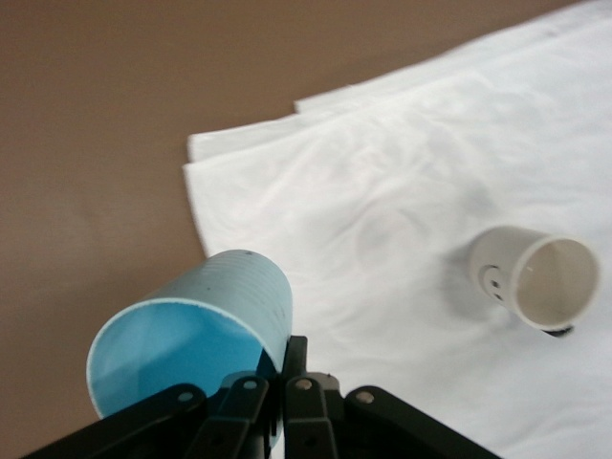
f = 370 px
### please estimate depth for pixel <579, 370>
(Unit: inches)
About 18 inches

### distance camera the cloth located at <401, 190>
(Unit: inches)
About 16 inches

